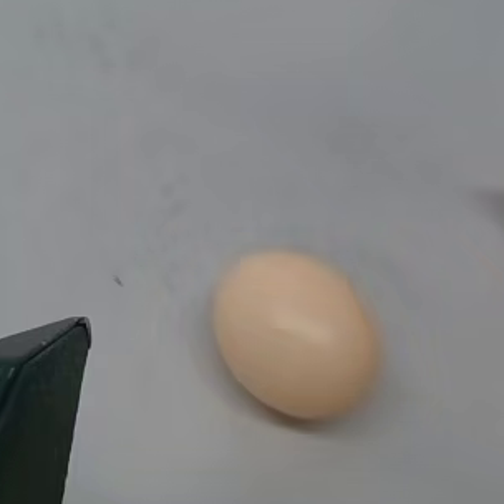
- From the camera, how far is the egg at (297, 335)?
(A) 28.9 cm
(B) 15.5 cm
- (B) 15.5 cm
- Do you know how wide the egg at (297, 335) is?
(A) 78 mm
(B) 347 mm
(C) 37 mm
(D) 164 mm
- (C) 37 mm
